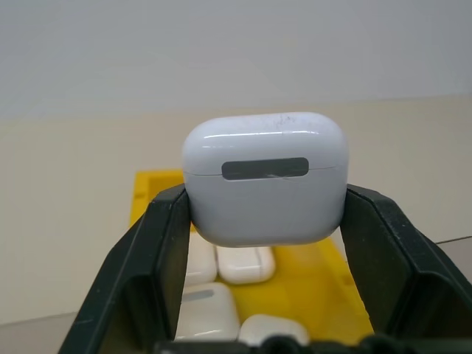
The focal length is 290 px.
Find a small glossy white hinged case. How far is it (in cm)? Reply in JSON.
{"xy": [266, 175], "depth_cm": 8.3}
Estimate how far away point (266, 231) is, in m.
0.089
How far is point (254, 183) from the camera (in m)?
0.084
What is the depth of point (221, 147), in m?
0.081
